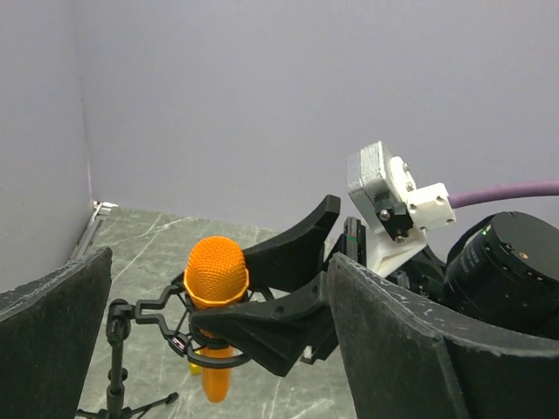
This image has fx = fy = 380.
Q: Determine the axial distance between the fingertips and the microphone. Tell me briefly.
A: 5.7 cm along the approach axis.
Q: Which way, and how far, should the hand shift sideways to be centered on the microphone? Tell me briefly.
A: It comes to 0.8 cm left.
